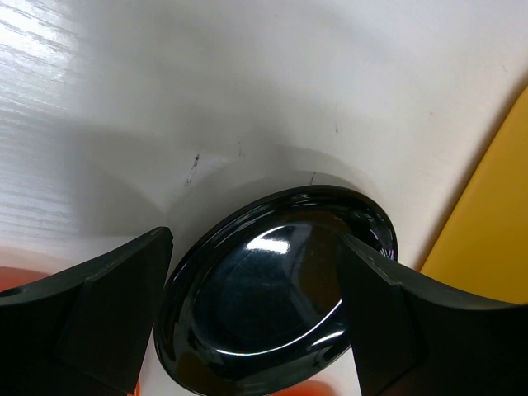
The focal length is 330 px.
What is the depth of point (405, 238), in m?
0.23
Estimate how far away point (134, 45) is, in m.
0.12
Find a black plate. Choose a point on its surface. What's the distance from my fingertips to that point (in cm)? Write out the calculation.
Where the fingertips would meet: pixel (250, 237), depth: about 14.9 cm
Black plate: pixel (252, 321), depth: about 18.7 cm
Ahead = object depth - fingertip depth = 18.7 - 14.9 = 3.8 cm
Right of the fingertips: about -0.1 cm
Down from the fingertips: about 5.3 cm
Straight-line distance = sqrt(ahead^2 + right^2 + down^2) = sqrt(3.8^2 + (-0.1)^2 + 5.3^2) = 6.5 cm
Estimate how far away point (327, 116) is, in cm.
16.0
